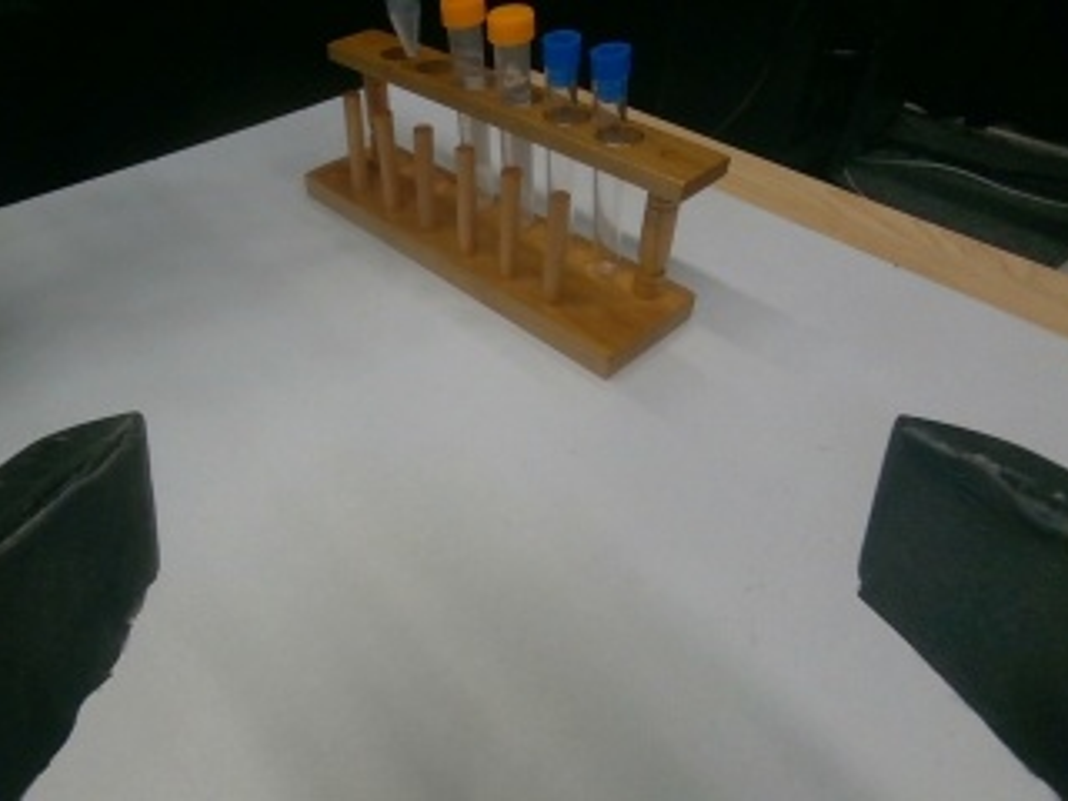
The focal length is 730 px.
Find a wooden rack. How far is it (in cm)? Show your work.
Pixel: (518, 261)
Opposite edges: (469, 292), (540, 94)
Span in pixels = √((540 − 469)² + (292 − 94)²) = 210 px
Physical span ≈ 10.1 cm
Depth = focal length × physical span ÷ span in pixels = 730 × 10.1 ÷ 210 = 35.1 cm
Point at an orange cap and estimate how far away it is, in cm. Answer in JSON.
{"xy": [505, 38], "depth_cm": 32.3}
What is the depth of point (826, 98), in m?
1.476
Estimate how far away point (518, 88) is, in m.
0.341
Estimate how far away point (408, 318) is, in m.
0.368
